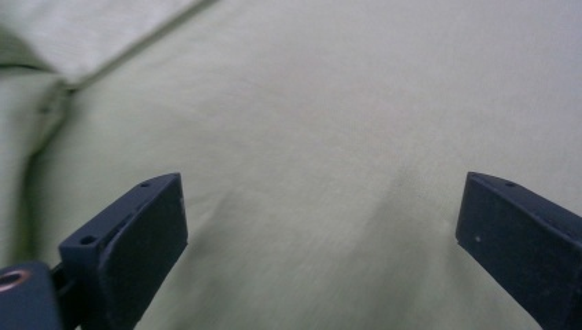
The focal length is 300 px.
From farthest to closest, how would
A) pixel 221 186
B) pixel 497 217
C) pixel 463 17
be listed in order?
1. pixel 463 17
2. pixel 221 186
3. pixel 497 217

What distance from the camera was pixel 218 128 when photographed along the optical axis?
0.443ft

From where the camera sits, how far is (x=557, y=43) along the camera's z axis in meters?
0.17

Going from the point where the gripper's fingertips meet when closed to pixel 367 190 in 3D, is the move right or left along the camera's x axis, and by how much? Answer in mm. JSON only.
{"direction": "right", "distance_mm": 22}

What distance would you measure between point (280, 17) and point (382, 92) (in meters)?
0.07

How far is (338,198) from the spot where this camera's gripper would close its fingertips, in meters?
0.01

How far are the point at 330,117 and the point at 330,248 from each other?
2.37 inches

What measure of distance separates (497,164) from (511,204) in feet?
0.23

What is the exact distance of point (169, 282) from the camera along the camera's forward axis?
0.10 m

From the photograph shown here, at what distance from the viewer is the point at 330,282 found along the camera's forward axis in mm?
106

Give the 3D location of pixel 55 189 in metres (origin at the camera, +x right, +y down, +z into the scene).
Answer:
(-0.095, 0.010, 0.119)

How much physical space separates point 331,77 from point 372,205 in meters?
0.07

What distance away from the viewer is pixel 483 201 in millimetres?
80

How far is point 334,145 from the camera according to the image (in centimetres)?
13.3

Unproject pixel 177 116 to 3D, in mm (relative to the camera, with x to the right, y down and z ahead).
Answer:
(-52, -23, 137)

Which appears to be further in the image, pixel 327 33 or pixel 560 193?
pixel 327 33

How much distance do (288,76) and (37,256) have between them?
0.12 meters

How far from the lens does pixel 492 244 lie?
7.8cm

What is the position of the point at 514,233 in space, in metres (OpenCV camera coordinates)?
(0.053, 0.016, 0.070)

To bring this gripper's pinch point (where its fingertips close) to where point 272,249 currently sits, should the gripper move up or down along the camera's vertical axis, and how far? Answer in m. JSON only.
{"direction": "down", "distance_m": 0.024}

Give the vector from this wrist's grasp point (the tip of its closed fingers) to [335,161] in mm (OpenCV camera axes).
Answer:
(10, -9, 15)

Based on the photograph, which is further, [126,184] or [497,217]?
[126,184]

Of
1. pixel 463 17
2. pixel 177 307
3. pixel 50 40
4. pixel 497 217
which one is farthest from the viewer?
pixel 463 17

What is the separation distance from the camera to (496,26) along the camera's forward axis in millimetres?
174

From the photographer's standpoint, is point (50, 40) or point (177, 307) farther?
point (50, 40)

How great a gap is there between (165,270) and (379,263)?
0.07 metres

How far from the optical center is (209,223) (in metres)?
0.12
